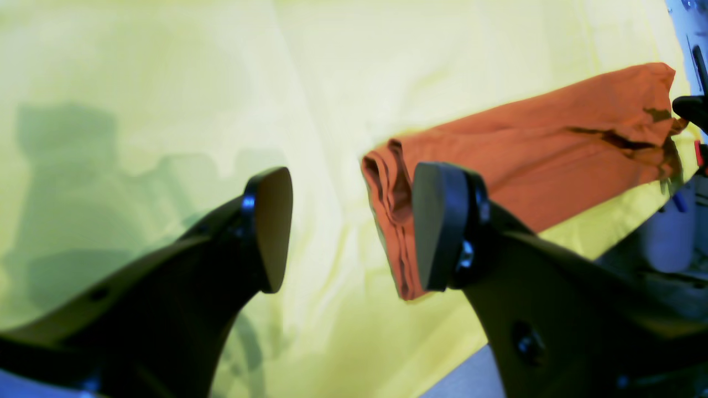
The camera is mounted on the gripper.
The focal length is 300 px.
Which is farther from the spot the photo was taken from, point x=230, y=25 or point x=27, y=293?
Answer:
Point x=230, y=25
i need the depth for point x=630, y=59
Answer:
472 mm
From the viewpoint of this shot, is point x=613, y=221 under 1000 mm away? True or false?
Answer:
True
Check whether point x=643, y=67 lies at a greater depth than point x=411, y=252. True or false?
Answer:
True
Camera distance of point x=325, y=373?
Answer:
238 mm
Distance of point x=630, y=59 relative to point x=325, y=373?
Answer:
632 mm
